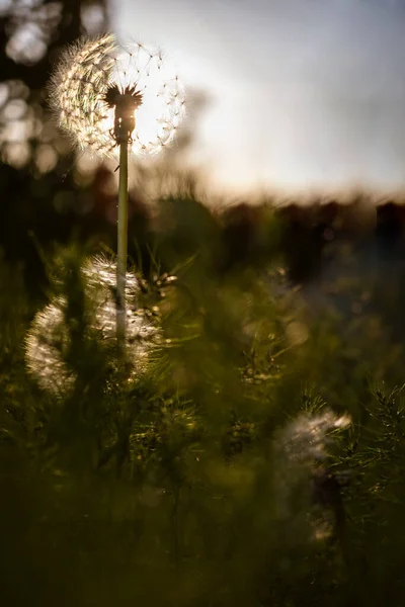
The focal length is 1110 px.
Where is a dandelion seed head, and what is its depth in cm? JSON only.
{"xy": [101, 323], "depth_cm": 39.3}
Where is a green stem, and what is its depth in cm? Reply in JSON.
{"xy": [123, 245], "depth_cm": 39.9}
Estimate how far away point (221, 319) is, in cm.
40.0
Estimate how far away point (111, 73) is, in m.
0.447
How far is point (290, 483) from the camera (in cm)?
37.1
